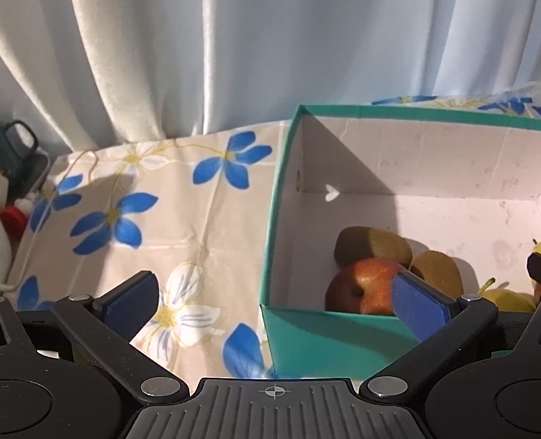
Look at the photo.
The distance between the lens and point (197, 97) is 45.9 centimetres.
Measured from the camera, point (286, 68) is 45.6 centimetres away.
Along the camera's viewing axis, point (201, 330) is 30.3 centimetres out.
